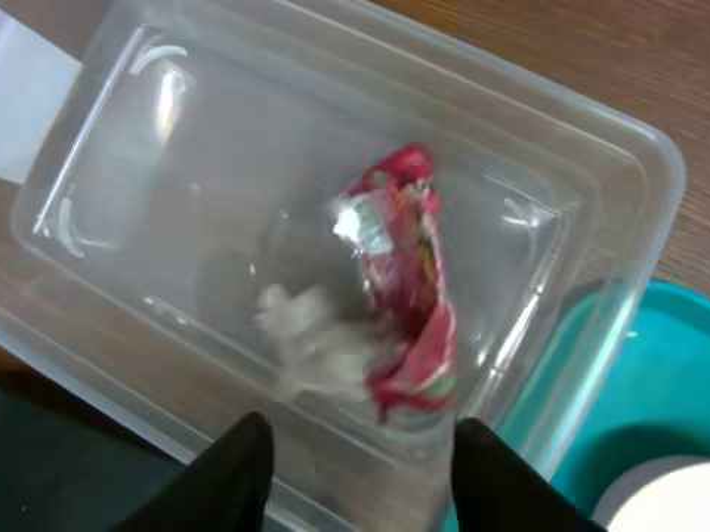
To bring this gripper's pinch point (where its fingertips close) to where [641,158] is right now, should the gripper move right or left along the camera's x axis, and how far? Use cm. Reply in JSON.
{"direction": "right", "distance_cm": 9.9}

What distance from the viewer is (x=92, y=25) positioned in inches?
12.35

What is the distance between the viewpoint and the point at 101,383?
0.30 metres

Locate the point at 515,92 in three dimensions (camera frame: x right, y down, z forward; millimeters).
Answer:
(85, -92, 253)

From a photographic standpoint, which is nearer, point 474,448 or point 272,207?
point 474,448

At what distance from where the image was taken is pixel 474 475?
7.8cm

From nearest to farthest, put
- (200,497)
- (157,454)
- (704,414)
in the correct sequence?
(200,497) < (704,414) < (157,454)

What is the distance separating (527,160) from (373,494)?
0.685ft

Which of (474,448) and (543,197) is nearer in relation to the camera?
(474,448)

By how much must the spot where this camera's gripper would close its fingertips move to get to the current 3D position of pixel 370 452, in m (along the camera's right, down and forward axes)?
(0.008, 0.074, 0.181)

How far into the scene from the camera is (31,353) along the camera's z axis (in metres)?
0.31

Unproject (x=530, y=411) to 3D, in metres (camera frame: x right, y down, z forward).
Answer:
(0.091, 0.076, 0.248)

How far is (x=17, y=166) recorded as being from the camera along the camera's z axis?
30.0 cm

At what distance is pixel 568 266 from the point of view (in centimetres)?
25.5

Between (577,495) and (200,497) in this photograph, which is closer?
(200,497)

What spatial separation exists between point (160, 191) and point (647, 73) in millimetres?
296

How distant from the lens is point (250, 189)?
0.30 metres

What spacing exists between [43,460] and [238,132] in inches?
9.62

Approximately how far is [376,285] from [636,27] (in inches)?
8.08

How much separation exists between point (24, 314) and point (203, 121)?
0.567 ft

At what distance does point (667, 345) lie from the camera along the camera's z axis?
24.7cm

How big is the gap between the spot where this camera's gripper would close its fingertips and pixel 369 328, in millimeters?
170

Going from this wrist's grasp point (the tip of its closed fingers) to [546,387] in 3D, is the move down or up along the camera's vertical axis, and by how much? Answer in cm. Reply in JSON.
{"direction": "down", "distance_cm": 2.9}

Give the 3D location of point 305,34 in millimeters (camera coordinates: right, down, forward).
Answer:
(-29, -139, 287)

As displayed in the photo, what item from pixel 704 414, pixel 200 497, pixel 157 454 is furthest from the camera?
pixel 157 454

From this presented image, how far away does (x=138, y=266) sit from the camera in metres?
0.31
